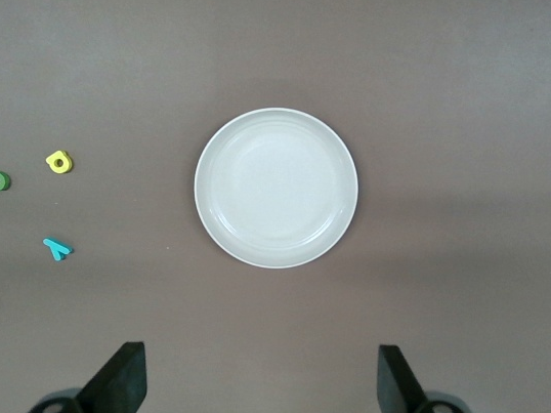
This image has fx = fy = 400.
Question: Where along the depth axis is the beige plate located at [274, 187], counting from the camera?
Answer: 499 mm

Question: please estimate depth for the surface at [196, 30]
Answer: 466 mm

Question: Depth to the surface at [520, 85], please.
Answer: 469 mm

Question: What's nearer the camera in this picture, the surface at [417, 408] or the surface at [59, 85]?
Answer: the surface at [417, 408]

